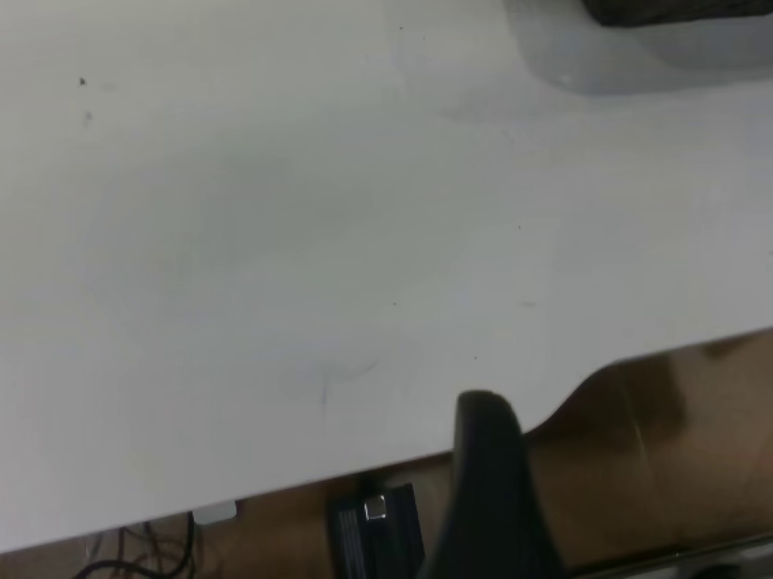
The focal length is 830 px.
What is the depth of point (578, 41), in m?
0.459
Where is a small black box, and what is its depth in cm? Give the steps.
Pixel: (373, 530)
Edge pixels: (331, 545), (420, 529)
Apparent size = √((420 - 331)² + (545 - 529)²) = 90 px
Physical size ≈ 11.8 cm
Distance = focal length × physical size / apparent size = 830 × 11.8 / 90 = 108.8 cm
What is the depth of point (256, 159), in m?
0.441
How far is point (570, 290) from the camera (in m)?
0.421
